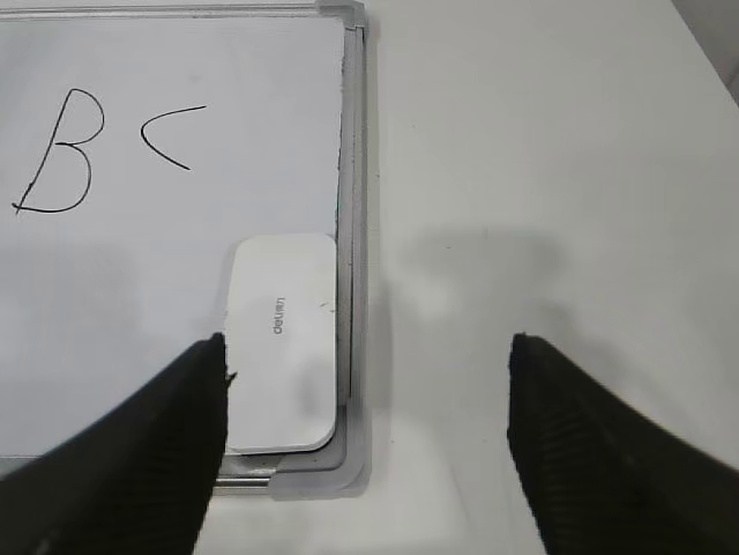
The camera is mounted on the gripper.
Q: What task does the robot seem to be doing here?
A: Probably wiping the whiteboard clean
Q: Ranking the spot at pixel (512, 243) and the white rounded rectangular plastic eraser near (284, 341) by distance from the camera, which comes out farther? Tell me briefly.
A: The spot at pixel (512, 243) lies farther out.
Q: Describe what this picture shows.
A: A whiteboard with black handwritten letters lies on a pale surface with a white rounded rectangular object resting on it, and two dark gripper fingers reach in from the bottom.
Q: Guess how far the spot at pixel (36, 21) is from the lens. Report lengths in cm. Tell me briefly.
A: Depth: 55.9 cm.
Q: The spot at pixel (299, 246) is how far from the camera, in cm? Tell me briefly.
A: Close to 35.9 cm.
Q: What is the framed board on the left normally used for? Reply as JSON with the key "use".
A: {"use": "writing and drawing with erasable markers"}
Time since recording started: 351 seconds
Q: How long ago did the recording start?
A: The recording started 351 seconds ago.
Q: Pick the farther one: the spot at pixel (355, 323) or the spot at pixel (213, 37). Tell me briefly.
A: The spot at pixel (213, 37) is farther.
